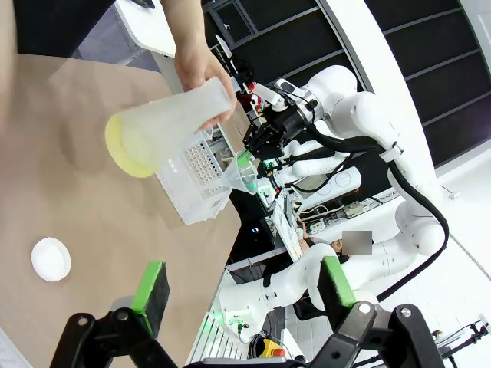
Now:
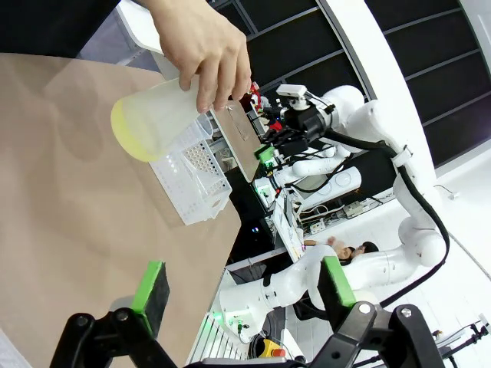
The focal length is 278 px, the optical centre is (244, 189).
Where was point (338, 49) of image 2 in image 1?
[338, 49]
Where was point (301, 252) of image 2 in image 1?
[301, 252]
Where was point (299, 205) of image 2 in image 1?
[299, 205]
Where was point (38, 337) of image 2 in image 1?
[39, 337]
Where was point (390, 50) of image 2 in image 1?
[390, 50]
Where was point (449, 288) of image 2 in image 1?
[449, 288]
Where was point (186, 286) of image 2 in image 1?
[186, 286]
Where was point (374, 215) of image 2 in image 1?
[374, 215]
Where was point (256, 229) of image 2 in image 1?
[256, 229]
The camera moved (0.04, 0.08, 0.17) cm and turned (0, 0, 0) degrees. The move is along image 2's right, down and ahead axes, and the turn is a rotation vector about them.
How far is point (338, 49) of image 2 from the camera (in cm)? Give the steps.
Match in image 1: (338, 49)
Lens distortion: too large to triangulate
Depth: about 387.2 cm
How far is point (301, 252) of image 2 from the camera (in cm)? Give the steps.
Match in image 1: (301, 252)
Lens distortion: small
Without the rotation = (301, 252) rotated by (0, 0, 0) degrees = (301, 252)
Parallax in x = 301 - 301 = 0 px, too small to triangulate
Depth: about 226.9 cm
